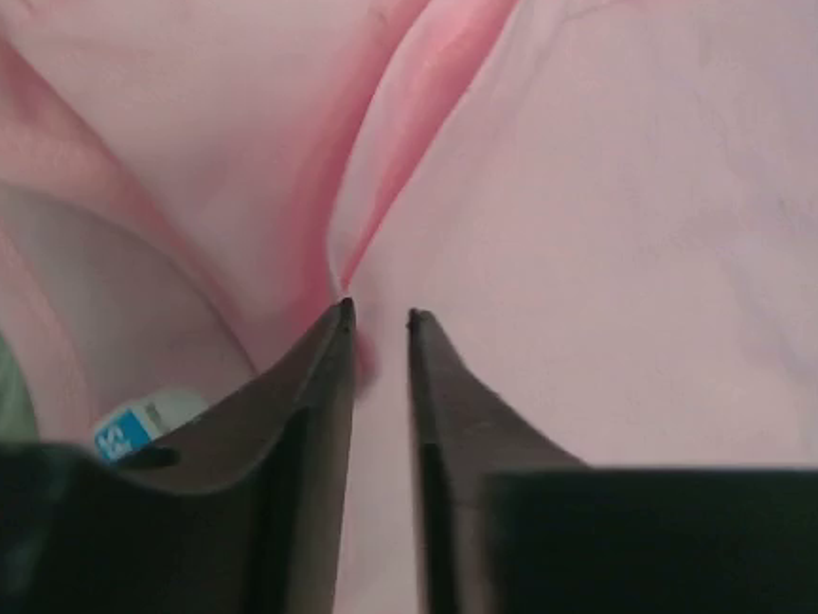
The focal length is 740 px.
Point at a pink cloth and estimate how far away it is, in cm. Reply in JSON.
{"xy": [612, 84], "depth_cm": 28.2}
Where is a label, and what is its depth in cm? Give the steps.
Pixel: (133, 425)
Endpoints: (96, 445), (197, 394)
Size in the image = √((197 - 96)² + (445 - 394)²) = 113 px
Physical size ≈ 2.6 cm
Distance from the camera = focal length × physical size / size in the image = 740 × 2.6 / 113 = 17.0 cm
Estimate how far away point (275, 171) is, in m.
0.20
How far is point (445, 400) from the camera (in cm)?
9.6
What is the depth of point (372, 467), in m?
0.22
